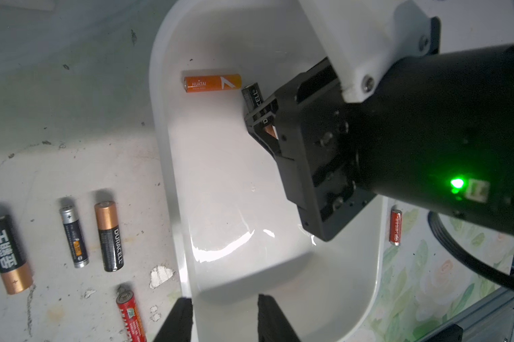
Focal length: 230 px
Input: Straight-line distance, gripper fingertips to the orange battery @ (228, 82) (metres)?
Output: 0.139
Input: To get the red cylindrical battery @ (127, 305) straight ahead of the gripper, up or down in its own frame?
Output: down
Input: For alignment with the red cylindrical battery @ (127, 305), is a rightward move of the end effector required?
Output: No.
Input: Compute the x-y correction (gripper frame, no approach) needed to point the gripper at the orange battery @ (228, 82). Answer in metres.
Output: 0.002 right, 0.065 up
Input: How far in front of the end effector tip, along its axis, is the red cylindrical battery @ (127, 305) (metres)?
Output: 0.052
